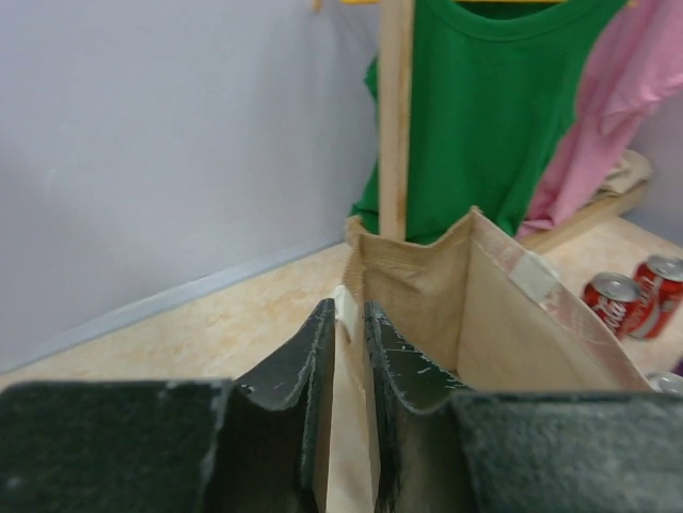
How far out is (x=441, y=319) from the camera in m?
0.45

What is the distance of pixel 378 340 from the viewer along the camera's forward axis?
10.3 centimetres

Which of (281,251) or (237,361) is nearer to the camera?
(237,361)

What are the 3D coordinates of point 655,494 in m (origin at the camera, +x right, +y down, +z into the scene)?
(0.021, 0.016, 0.029)

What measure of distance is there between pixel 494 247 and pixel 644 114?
407 millimetres

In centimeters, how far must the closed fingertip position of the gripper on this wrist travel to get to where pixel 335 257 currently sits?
61.9

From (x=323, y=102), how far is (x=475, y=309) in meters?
0.43

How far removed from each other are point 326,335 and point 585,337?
27.7 cm

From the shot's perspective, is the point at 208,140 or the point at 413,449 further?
the point at 208,140

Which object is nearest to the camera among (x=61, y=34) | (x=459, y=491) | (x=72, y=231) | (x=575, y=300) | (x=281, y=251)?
(x=459, y=491)

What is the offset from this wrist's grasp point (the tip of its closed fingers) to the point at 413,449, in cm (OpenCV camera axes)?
(0.7, 0.4, -9.8)

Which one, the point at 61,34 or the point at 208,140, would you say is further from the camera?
the point at 208,140

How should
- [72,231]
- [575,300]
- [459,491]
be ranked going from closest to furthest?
[459,491]
[575,300]
[72,231]

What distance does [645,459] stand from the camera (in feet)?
0.10

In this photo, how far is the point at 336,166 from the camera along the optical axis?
756mm

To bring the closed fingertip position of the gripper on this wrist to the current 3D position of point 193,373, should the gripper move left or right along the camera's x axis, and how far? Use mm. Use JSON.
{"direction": "left", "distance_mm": 218}

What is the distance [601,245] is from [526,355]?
0.50m

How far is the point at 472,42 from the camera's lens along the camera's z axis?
0.52 meters

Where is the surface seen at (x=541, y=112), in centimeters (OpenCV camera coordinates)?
(25.4, -18.8, 53.9)

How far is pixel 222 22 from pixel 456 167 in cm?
38.3

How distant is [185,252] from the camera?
0.69 metres

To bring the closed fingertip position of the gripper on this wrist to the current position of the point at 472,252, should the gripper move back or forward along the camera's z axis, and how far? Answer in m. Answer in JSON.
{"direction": "forward", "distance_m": 0.258}

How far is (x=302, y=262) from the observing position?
75.8cm

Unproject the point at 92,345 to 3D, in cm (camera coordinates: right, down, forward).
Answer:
(-38.7, 13.4, 62.7)

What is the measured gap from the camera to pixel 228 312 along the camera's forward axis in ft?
2.19

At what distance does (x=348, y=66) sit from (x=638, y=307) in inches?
21.19

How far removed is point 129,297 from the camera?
2.223ft
